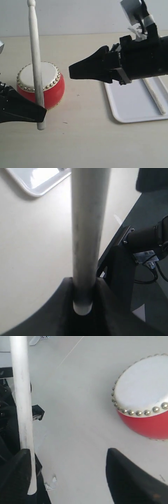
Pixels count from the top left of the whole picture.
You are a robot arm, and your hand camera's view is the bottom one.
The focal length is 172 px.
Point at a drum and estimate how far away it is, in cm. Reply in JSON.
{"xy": [149, 391], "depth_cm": 24.7}
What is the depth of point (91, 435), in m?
0.430
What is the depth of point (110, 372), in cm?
50.7
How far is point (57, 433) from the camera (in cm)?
51.9
